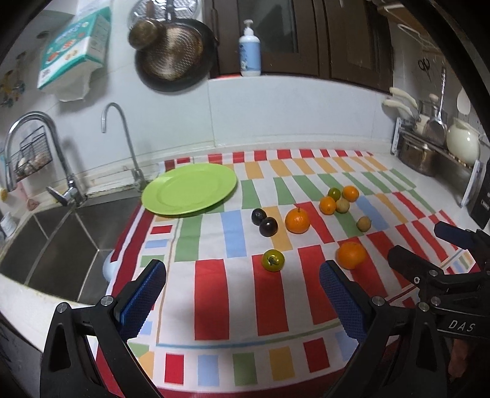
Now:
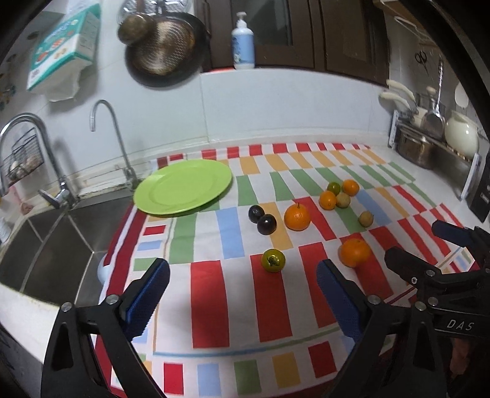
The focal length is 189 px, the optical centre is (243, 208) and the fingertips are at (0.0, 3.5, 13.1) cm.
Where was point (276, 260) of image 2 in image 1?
[276, 260]
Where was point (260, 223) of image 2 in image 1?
[262, 226]
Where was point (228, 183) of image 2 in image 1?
[233, 187]
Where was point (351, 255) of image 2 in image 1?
[347, 258]
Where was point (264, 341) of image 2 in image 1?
[262, 335]
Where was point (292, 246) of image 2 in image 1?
[292, 248]
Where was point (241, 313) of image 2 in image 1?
[241, 309]
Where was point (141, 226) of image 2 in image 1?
[148, 226]
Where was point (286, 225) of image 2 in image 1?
[287, 228]
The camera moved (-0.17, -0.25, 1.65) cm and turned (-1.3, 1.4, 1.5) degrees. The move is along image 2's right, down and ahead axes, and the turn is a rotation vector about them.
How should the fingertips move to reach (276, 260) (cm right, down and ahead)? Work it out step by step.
In image 1: (276, 260)
Lens distortion: small
Corrected for the turn = (276, 260) rotated by (1.3, -1.4, -1.5) degrees = (272, 254)
Disparity in y = 254 − 260 = -6 px, too small to triangulate
Depth ≈ 21.1 cm
Right of the camera ≈ 3.9 cm
Down from the camera ≈ 6.1 cm
Offset = (right, down, depth) − fingertips = (3.9, 6.1, 21.1) − (0.0, 3.5, 13.1) = (3.9, 2.6, 8.0) cm
Between the fingers? no
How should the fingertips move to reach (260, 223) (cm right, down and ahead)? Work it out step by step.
In image 1: (262, 226)
Lens distortion: small
Corrected for the turn = (262, 226) rotated by (1.3, -1.4, -1.5) degrees = (258, 221)
Disparity in x = 258 − 260 = -2 px, too small to triangulate
Depth ≈ 26.9 cm
Right of the camera ≈ 2.5 cm
Down from the camera ≈ 2.3 cm
Offset = (right, down, depth) − fingertips = (2.5, 2.3, 26.9) − (0.0, 3.5, 13.1) = (2.5, -1.2, 13.8) cm
Between the fingers? no
